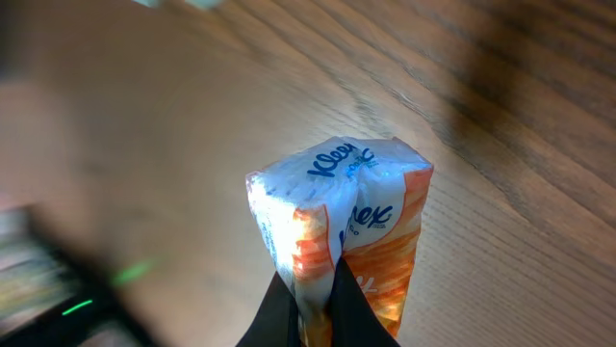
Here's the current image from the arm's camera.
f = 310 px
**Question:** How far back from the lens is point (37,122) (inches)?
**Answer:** 15.8 inches.

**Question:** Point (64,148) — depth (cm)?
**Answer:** 38.6 centimeters.

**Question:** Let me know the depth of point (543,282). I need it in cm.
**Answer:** 16.0 centimeters.

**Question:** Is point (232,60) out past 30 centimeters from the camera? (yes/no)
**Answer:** No.

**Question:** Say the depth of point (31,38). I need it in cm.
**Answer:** 34.2 centimeters.

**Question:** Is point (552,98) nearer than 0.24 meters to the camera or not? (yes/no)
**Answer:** Yes.

